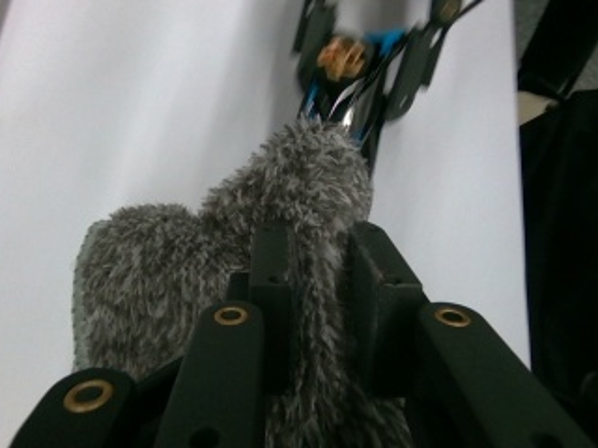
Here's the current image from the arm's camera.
Q1. The point at (x=6, y=340) and the cloth at (x=193, y=271): which of them is farther from the lens?
A1. The point at (x=6, y=340)

Q2. The point at (x=172, y=154) and the car at (x=365, y=64): which of them is farther from the lens?
A2. The point at (x=172, y=154)

Q3. The point at (x=428, y=94) and the point at (x=322, y=282): which of them is farther from the lens?
A3. The point at (x=428, y=94)

Q4. The point at (x=355, y=406) and the point at (x=98, y=202): which of them is farther from the lens?
A4. The point at (x=98, y=202)

Q5. The point at (x=479, y=185) is how far from the camera?
A5. Approximately 8.4 inches

